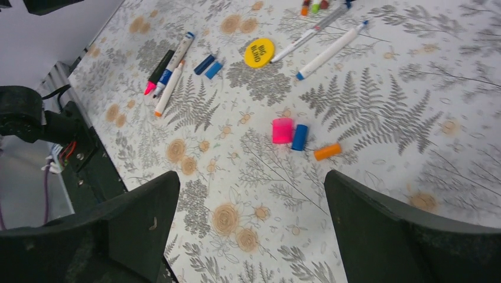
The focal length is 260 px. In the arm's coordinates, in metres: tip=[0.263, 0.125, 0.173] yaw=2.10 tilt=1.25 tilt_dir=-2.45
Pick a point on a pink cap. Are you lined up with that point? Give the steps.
Pink cap: at (282, 123)
Going straight down, the gripper lands at: (320, 203)
Error right in the picture ≈ -0.035 m
Error up in the picture ≈ 0.100 m
Picture right, in the arm's axes = (cos(yaw), sin(yaw)) = (cos(2.10), sin(2.10)) = (-0.505, 0.863)
Picture up, in the arm's axes = (-sin(yaw), cos(yaw)) = (-0.863, -0.505)
Move = error right * picture right + error up * picture up = -0.035 * (-0.505, 0.863) + 0.100 * (-0.863, -0.505) = (-0.069, -0.081) m
New position = tip + move = (0.263, 0.125) + (-0.069, -0.081) = (0.194, 0.044) m
Length of the move = sqrt((-0.069)^2 + (-0.081)^2) = 0.106 m
Lined up (within 0.02 m)? 0.106 >= 0.02, so no
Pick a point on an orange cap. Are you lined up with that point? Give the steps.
Orange cap: at (329, 150)
Going straight down, the gripper lands at: (320, 203)
Error right in the picture ≈ 0.018 m
Error up in the picture ≈ 0.058 m
Picture right, in the arm's axes = (cos(yaw), sin(yaw)) = (cos(2.10), sin(2.10)) = (-0.505, 0.863)
Picture up, in the arm's axes = (-sin(yaw), cos(yaw)) = (-0.863, -0.505)
Move = error right * picture right + error up * picture up = 0.018 * (-0.505, 0.863) + 0.058 * (-0.863, -0.505) = (-0.059, -0.014) m
New position = tip + move = (0.263, 0.125) + (-0.059, -0.014) = (0.204, 0.111) m
Length of the move = sqrt((-0.059)^2 + (-0.014)^2) = 0.061 m
Lined up (within 0.02 m)? 0.061 >= 0.02, so no
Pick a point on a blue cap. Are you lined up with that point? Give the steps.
Blue cap: at (301, 129)
Going straight down, the gripper lands at: (320, 203)
Error right in the picture ≈ -0.012 m
Error up in the picture ≈ 0.088 m
Picture right, in the arm's axes = (cos(yaw), sin(yaw)) = (cos(2.10), sin(2.10)) = (-0.505, 0.863)
Picture up, in the arm's axes = (-sin(yaw), cos(yaw)) = (-0.863, -0.505)
Move = error right * picture right + error up * picture up = -0.012 * (-0.505, 0.863) + 0.088 * (-0.863, -0.505) = (-0.070, -0.055) m
New position = tip + move = (0.263, 0.125) + (-0.070, -0.055) = (0.193, 0.070) m
Length of the move = sqrt((-0.070)^2 + (-0.055)^2) = 0.089 m
Lined up (within 0.02 m)? 0.089 >= 0.02, so no
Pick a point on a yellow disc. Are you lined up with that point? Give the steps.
Yellow disc: at (260, 51)
Going straight down, the gripper lands at: (320, 203)
Error right in the picture ≈ -0.068 m
Error up in the picture ≈ 0.230 m
Picture right, in the arm's axes = (cos(yaw), sin(yaw)) = (cos(2.10), sin(2.10)) = (-0.505, 0.863)
Picture up, in the arm's axes = (-sin(yaw), cos(yaw)) = (-0.863, -0.505)
Move = error right * picture right + error up * picture up = -0.068 * (-0.505, 0.863) + 0.230 * (-0.863, -0.505) = (-0.164, -0.175) m
New position = tip + move = (0.263, 0.125) + (-0.164, -0.175) = (0.099, -0.050) m
Length of the move = sqrt((-0.164)^2 + (-0.175)^2) = 0.240 m
Lined up (within 0.02 m)? 0.240 >= 0.02, so no
